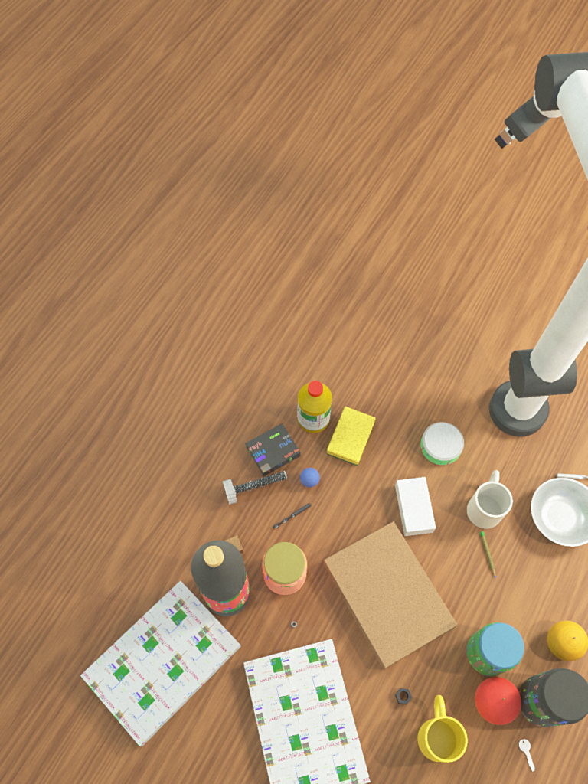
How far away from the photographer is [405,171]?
1.96 metres

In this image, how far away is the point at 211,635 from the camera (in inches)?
57.86

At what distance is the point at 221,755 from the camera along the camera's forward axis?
4.622ft

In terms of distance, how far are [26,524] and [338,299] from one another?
2.699ft

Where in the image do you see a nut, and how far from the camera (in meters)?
(408,696), 1.440 meters

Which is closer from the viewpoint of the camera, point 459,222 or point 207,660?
point 207,660

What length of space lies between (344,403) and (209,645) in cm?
56.7

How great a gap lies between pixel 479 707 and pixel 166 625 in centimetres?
58.3

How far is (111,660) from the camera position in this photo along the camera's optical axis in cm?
145.0

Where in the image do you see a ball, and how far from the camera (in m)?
(309,477), 1.586 m

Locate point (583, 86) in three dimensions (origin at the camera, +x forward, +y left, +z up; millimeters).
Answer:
(1296, -472, 498)

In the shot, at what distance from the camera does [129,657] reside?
145.2 centimetres

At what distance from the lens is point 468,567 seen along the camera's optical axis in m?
1.55

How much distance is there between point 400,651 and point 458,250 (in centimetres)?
92.6

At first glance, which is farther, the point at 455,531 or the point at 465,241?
the point at 465,241

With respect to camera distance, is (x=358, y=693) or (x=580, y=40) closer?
(x=358, y=693)

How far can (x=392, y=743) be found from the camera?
1418mm

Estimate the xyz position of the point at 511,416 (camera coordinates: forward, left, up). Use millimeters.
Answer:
(1648, -451, -50)

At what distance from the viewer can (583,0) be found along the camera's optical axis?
2.22 metres
